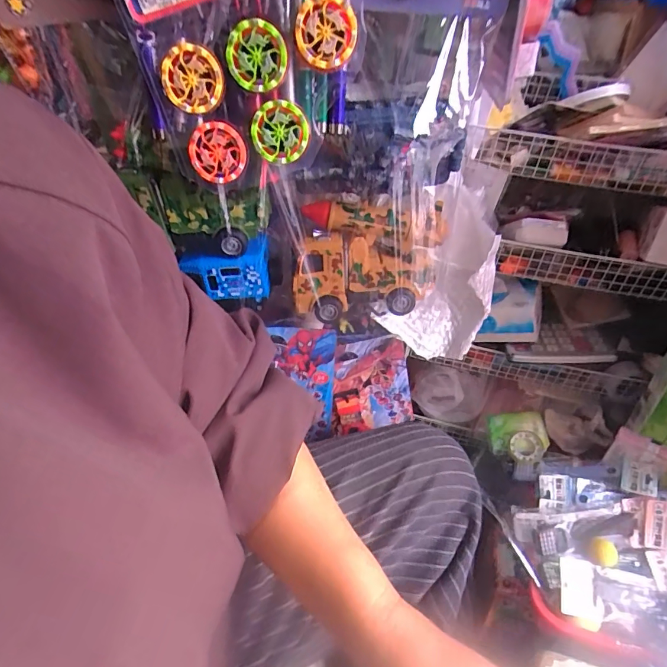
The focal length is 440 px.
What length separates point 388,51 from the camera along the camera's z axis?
412mm

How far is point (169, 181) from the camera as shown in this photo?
38.4 centimetres

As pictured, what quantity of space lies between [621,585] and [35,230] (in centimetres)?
60.2

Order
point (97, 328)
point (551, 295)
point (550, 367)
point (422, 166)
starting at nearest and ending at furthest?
point (97, 328), point (422, 166), point (550, 367), point (551, 295)

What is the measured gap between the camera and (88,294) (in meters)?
0.156

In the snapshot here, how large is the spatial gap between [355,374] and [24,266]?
0.429 meters

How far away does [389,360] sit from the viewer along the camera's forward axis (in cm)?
53.8

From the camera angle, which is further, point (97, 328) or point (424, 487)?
point (424, 487)

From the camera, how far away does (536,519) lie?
503mm

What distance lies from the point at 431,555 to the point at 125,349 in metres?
0.385

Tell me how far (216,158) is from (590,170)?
41.2cm

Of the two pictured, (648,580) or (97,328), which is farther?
(648,580)

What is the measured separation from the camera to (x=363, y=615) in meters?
0.235

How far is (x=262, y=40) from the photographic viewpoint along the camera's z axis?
0.307 m

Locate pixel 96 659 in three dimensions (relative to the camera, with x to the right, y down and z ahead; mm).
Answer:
(-78, 108, 137)

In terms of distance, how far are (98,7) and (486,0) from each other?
0.926 ft

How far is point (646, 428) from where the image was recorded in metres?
0.530

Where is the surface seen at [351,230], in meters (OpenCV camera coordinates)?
(0.018, -0.102, 0.442)

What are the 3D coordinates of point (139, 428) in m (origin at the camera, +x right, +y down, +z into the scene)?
(-0.083, 0.041, 0.184)

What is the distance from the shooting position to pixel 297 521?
0.895 ft

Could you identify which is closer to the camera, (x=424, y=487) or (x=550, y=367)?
(x=424, y=487)

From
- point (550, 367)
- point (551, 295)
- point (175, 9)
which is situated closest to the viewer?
point (175, 9)

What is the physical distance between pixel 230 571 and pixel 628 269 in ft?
1.787
